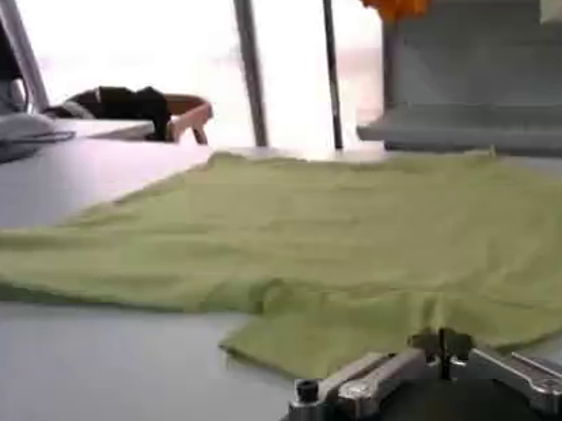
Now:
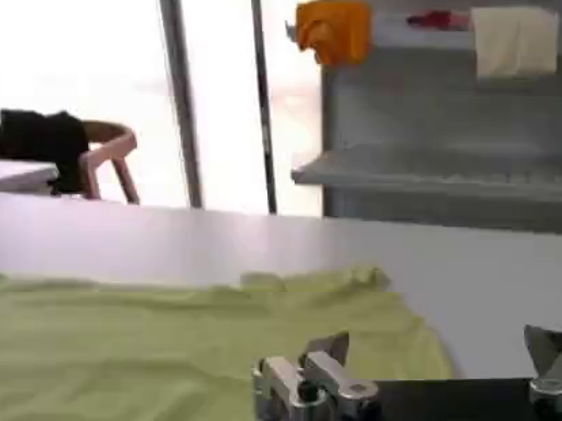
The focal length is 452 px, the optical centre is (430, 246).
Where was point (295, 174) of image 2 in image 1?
[359, 130]
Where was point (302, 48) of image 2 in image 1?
[365, 5]
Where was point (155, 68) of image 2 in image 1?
[226, 40]
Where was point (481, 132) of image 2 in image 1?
[542, 86]
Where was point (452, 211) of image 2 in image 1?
hidden
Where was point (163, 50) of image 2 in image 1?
[233, 23]
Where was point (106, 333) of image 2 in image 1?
[216, 228]
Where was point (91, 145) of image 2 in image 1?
[173, 116]
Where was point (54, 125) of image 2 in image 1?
[142, 98]
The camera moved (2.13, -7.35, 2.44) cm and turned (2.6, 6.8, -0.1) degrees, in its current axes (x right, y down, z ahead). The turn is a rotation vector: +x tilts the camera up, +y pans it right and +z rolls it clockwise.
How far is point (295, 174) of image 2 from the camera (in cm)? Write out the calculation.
Match in image 1: (359, 130)
Lens distortion: small
With the camera's turn undone = (359, 130) rotated by (-2.6, -6.8, 0.1) degrees = (304, 149)
Parallax in y = 149 − 174 = -25 px
Pixels from centre = 149 − 246 = -97 px
Depth = (focal length × move down − pixels from centre × move ahead) / parallax = (452 × (-7.35) − (-97) × 2.44) / (-25) = (-3322.2 − (-236.68)) / (-25) = -3085.52 / (-25) = 123.4 cm
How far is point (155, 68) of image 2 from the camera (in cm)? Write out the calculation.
Match in image 1: (226, 40)
Lens distortion: small
With the camera's turn undone = (226, 40) rotated by (-2.6, -6.8, 0.1) degrees = (163, 52)
Parallax in y = 52 − 68 = -16 px
Pixels from centre = 52 − 246 = -194 px
Depth = (focal length × move down − pixels from centre × move ahead) / parallax = (452 × (-7.35) − (-194) × 2.44) / (-16) = (-3322.2 − (-473.36)) / (-16) = -2848.84 / (-16) = 178.1 cm
